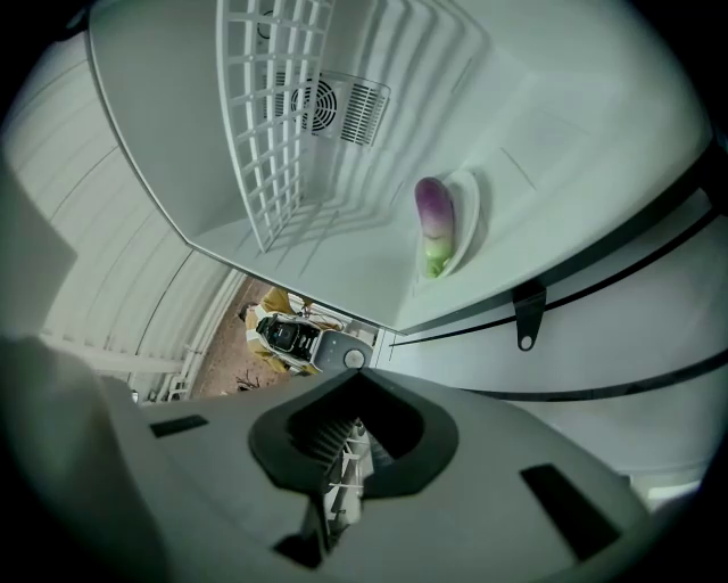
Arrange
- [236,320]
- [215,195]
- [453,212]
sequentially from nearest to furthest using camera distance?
[453,212] < [215,195] < [236,320]

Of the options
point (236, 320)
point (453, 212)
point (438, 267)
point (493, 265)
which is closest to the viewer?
point (493, 265)

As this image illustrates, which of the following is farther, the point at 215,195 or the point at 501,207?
the point at 215,195

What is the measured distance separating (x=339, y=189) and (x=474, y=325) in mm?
329

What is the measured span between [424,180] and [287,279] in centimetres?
25.3

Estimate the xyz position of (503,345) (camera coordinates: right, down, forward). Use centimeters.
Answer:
(14.1, 5.8, 14.1)

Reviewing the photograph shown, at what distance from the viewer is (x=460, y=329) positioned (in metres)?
0.21

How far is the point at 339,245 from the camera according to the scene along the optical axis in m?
0.30

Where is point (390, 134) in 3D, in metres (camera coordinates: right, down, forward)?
(0.041, -0.228, 0.205)

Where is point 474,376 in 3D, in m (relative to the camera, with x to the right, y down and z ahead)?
(0.125, 0.099, 0.160)

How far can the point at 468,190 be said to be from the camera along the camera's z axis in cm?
18.9

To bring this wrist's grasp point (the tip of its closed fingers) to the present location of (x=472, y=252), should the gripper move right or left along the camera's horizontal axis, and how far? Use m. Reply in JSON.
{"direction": "right", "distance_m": 0.119}

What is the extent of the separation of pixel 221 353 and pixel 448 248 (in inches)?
130.49

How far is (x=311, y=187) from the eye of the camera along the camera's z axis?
0.32 meters

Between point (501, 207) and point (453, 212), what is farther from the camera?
point (453, 212)

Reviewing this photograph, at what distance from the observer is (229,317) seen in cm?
242.3

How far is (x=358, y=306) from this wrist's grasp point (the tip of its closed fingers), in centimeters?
16.6

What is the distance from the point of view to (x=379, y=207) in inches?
12.91

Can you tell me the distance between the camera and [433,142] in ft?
0.64

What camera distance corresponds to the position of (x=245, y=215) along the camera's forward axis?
10.70 inches

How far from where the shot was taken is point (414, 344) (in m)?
0.31

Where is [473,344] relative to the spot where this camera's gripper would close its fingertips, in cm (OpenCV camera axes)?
(13.9, 1.5, 7.3)

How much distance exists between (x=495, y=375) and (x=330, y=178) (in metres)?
0.39

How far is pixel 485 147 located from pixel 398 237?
22.0 cm

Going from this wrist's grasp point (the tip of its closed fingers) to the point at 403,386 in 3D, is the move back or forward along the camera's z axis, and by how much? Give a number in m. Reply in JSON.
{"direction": "back", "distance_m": 0.024}

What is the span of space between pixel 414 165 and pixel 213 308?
3.00 m

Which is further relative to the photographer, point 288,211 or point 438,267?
point 288,211
